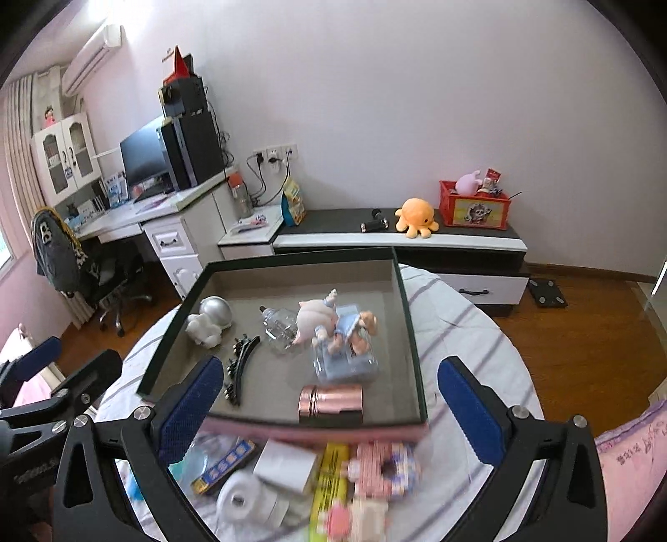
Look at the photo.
Work out how far the spot at pixel column 275, row 261 is from the camera's viewpoint. Say it as you would aloud.
Thirty-six centimetres

Work out how far the spot at pixel column 435, row 127 is from the camera's viewpoint. Say it as you would aloud.
Ninety-nine centimetres

Work out how far the spot at pixel column 511, row 294 is from the camera's viewpoint. Say it as you would aloud.
One hundred three centimetres

Work out how far the spot at pixel column 443, row 284 is from the camera's viewpoint. Say it as you would aloud.
Thirty-four centimetres

